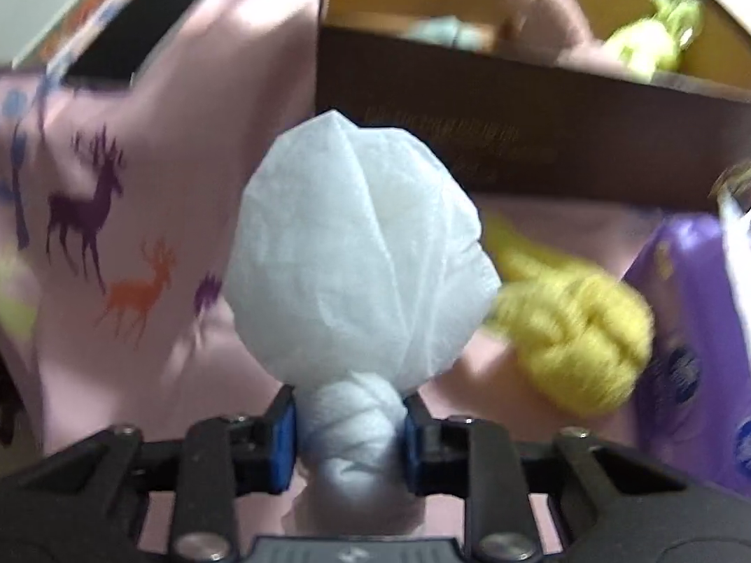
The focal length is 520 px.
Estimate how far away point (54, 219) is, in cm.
35.9
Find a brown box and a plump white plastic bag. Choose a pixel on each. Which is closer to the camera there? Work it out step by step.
Brown box: pixel (514, 126), depth ≈ 24.5 cm
Plump white plastic bag: pixel (358, 284), depth ≈ 12.8 cm
Depths: 12.8 < 24.5
Closer to the camera: plump white plastic bag
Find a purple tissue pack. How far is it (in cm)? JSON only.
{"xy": [735, 395], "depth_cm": 16.5}
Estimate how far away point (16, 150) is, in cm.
34.9
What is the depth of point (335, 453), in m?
0.115
